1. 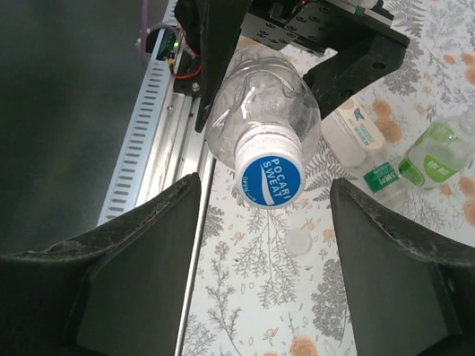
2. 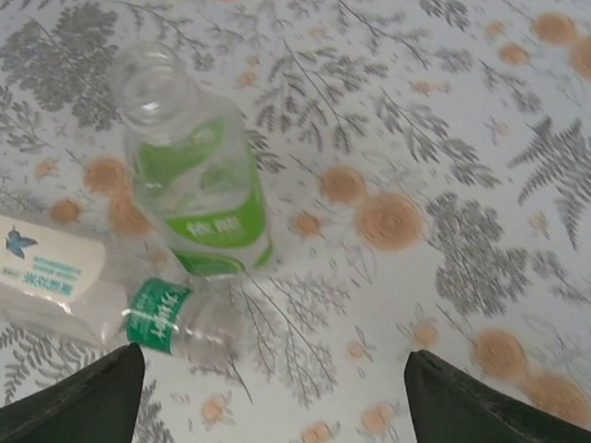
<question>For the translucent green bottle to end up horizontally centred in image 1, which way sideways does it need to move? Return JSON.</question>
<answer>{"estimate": "left"}</answer>
